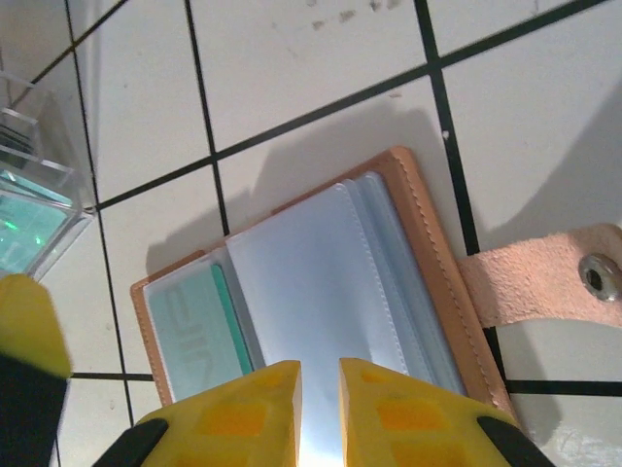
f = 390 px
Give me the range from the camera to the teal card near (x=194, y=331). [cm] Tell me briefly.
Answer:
I'd estimate 17.3 cm.
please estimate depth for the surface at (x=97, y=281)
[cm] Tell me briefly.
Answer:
I'd say 23.1 cm.
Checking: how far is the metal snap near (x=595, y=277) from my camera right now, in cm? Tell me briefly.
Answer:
Roughly 10.0 cm from the viewpoint.
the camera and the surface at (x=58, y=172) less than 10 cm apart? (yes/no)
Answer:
no
